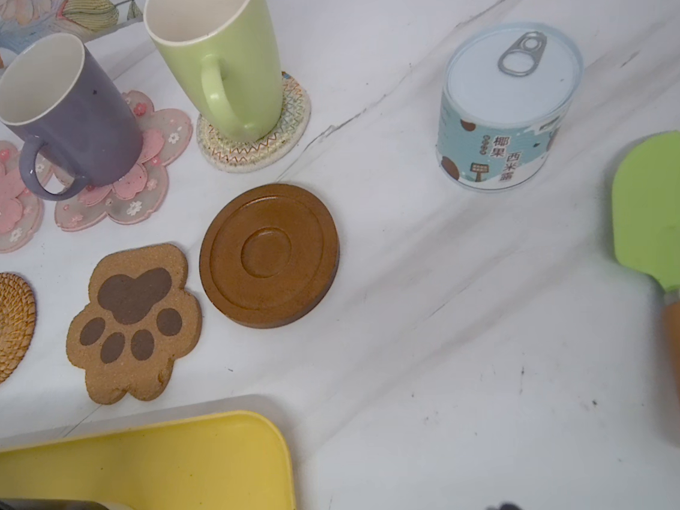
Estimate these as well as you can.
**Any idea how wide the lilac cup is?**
Around 3.4 in

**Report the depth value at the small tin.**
Around 9.4 in

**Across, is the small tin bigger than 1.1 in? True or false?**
True

